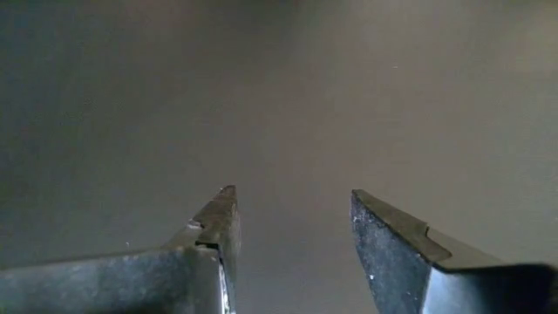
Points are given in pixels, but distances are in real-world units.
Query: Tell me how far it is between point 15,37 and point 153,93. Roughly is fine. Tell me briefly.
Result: About 16 centimeters.
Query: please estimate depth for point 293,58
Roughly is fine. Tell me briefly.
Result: 25 centimeters or so.
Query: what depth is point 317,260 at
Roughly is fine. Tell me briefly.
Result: Approximately 21 centimeters.
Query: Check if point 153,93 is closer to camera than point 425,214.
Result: no
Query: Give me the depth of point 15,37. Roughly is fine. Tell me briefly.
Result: About 27 centimeters.
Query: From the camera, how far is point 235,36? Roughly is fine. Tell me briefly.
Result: Its depth is about 26 centimeters.
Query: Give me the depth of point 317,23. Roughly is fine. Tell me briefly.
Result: Looks like 26 centimeters.
